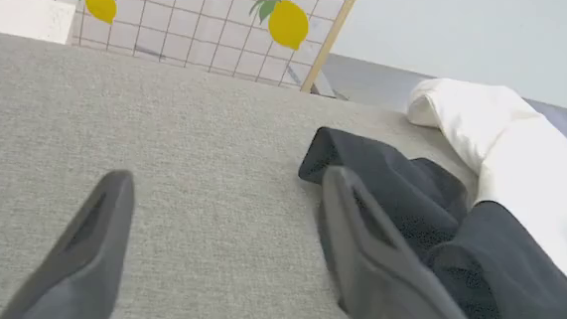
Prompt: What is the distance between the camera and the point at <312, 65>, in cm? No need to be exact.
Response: It's about 99 centimetres away.

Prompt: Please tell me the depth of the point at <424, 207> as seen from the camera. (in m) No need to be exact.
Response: It's roughly 0.28 metres from the lens.

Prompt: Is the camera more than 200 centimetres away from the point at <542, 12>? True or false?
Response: False

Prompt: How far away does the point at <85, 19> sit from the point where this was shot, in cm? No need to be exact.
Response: Depth: 82 centimetres.

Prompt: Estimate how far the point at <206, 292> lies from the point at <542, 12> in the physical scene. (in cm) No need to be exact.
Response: roughly 126 centimetres

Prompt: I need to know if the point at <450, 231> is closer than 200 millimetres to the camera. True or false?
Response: False

